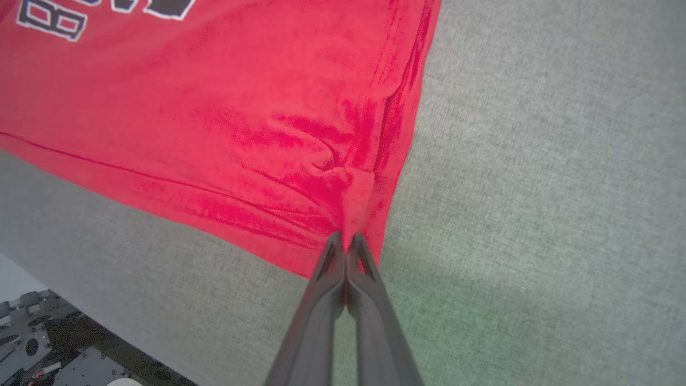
Input: In terms of distance to the camera, which is greater: the spot at (x=426, y=362) or the spot at (x=225, y=233)?
Output: spot at (x=225, y=233)
Input: camera to the spot at (x=475, y=134) distance pls
Use metres. Number only.
Output: 0.136
Input: Tell me the distance from the camera to the spot at (x=99, y=338). Use metres. Number only.
Output: 0.378
Input: How far off is the spot at (x=217, y=285) from whoever took this picture? Use metres. Number only.
Output: 0.145
